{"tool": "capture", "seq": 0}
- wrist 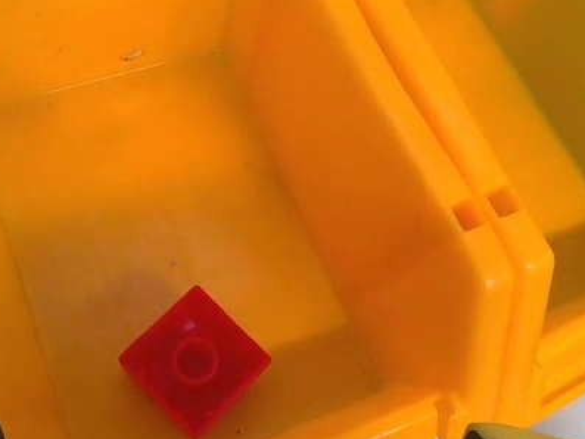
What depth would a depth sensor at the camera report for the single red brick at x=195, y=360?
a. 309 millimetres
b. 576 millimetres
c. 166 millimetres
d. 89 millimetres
c
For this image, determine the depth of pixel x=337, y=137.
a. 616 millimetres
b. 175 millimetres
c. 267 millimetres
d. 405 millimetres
b
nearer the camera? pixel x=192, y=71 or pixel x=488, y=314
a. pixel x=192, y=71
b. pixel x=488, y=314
b
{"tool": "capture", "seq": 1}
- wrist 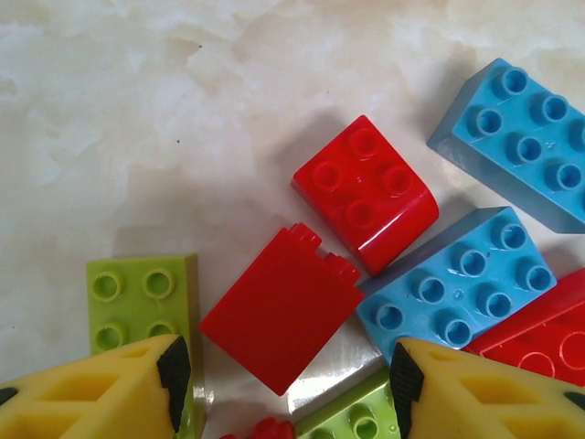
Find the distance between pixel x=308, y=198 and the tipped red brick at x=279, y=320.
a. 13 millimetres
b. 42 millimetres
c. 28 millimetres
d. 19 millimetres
b
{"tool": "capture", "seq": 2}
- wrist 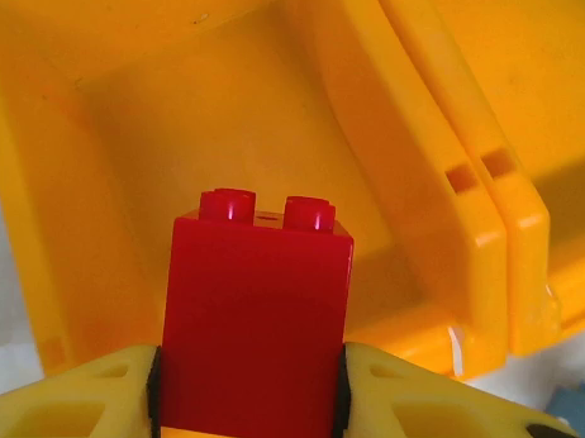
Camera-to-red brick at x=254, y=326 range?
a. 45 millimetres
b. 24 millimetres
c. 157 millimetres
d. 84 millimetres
d
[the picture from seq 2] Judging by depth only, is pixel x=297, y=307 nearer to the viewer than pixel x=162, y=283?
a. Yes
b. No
a
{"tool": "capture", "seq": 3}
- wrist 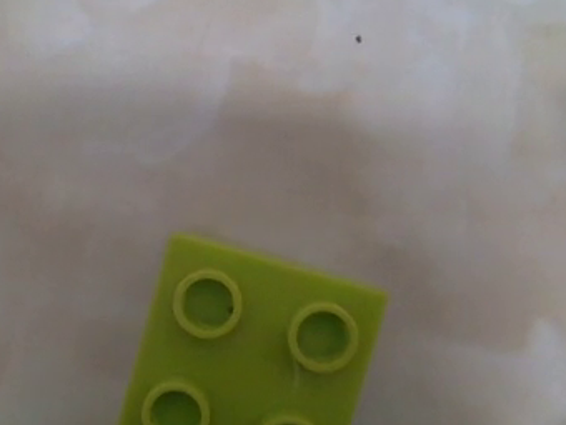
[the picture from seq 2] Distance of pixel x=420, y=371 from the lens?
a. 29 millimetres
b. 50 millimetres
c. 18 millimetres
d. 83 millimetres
d
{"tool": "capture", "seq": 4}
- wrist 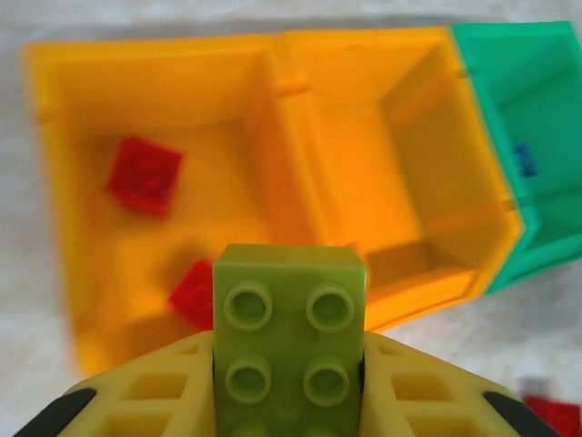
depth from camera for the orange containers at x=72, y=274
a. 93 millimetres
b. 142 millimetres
b
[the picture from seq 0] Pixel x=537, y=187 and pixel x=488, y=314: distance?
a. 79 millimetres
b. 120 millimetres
b
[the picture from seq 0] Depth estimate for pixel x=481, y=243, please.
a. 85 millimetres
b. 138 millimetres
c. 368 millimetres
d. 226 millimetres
b
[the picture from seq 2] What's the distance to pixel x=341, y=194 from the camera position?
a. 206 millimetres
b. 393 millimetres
a
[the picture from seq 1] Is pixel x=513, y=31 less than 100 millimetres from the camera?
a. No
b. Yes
a
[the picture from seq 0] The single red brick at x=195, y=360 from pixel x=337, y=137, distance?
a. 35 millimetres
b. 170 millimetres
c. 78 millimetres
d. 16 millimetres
c
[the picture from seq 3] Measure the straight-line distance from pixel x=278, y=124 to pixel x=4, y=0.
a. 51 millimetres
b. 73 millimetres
a
